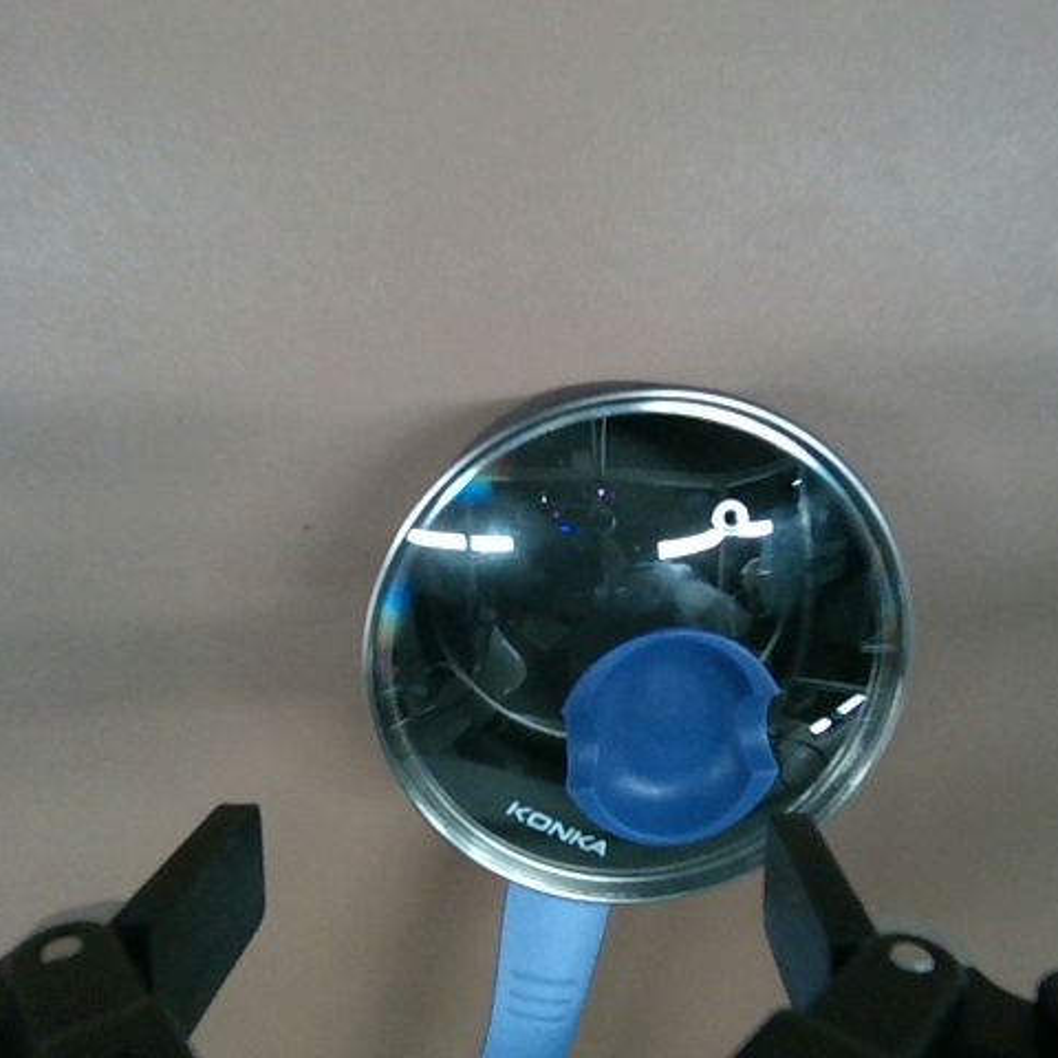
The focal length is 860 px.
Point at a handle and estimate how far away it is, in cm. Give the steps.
Pixel: (543, 979)
Opposite edges: (496, 970), (592, 987)
Size in pixels = √((592 − 496)² + (987 − 970)²) = 97 px
Physical size ≈ 3.4 cm
Distance = focal length × physical size ÷ size in pixels = 860 × 3.4 ÷ 97 = 30.1 cm
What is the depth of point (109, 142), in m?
0.29
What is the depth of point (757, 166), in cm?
31.0
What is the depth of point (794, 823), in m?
0.14
